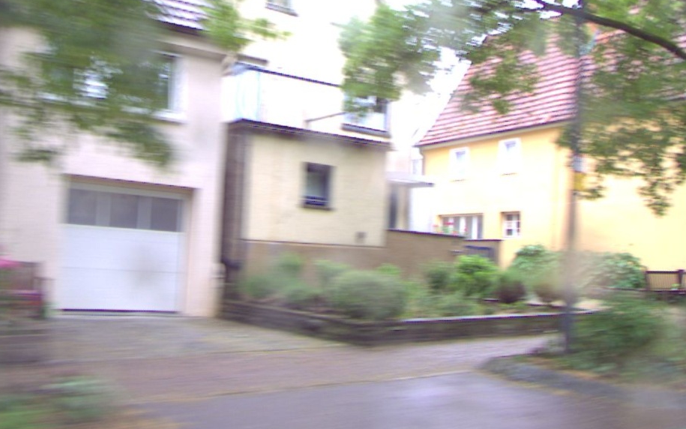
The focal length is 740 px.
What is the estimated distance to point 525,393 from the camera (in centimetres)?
772

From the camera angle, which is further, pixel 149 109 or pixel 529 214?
pixel 529 214

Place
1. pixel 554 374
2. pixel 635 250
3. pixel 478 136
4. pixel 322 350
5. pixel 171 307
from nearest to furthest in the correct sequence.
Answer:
pixel 554 374, pixel 322 350, pixel 171 307, pixel 635 250, pixel 478 136

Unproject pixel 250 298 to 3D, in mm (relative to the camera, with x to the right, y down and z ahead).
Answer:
(-1701, 1479, 13392)

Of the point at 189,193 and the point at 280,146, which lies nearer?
the point at 189,193

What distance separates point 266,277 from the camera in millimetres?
13036

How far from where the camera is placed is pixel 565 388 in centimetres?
806

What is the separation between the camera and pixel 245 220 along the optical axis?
1411 centimetres

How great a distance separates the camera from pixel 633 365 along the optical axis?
27.0ft

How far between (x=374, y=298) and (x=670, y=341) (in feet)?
12.4

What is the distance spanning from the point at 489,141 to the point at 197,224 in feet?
58.6

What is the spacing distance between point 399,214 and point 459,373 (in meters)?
13.0

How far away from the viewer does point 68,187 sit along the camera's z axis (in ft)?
40.2

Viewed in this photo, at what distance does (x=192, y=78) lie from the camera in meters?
13.5

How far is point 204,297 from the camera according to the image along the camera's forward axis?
13.6 meters

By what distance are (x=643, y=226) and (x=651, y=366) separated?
54.2 feet

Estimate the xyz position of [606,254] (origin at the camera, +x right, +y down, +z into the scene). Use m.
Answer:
(7.41, 1.13, 22.66)

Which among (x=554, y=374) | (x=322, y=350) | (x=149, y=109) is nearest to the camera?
(x=149, y=109)

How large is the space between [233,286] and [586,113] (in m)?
6.63

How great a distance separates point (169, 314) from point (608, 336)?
23.9 feet

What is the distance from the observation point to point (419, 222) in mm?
20886

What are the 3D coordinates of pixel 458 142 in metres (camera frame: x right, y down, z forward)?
(4.45, -2.74, 30.50)

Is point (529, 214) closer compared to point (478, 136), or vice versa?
point (529, 214)
